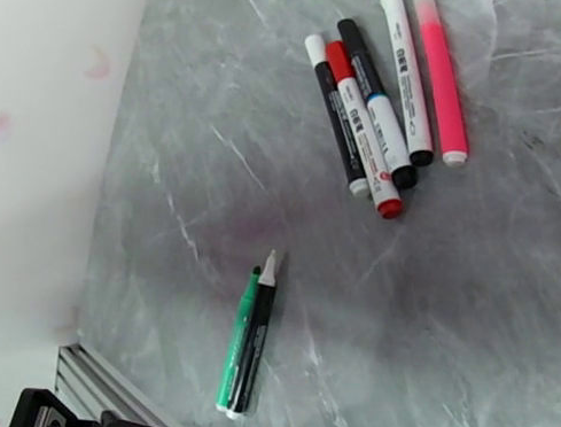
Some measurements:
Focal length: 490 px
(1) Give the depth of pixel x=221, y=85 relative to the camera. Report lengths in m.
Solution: About 0.480 m
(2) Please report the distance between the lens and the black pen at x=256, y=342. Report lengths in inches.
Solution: About 14.4 in
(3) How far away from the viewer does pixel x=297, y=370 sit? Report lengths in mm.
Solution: About 340 mm
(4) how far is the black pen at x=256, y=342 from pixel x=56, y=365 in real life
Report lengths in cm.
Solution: About 50.1 cm
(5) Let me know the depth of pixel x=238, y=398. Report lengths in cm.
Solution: About 36.2 cm
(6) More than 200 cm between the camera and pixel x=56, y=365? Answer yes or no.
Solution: No
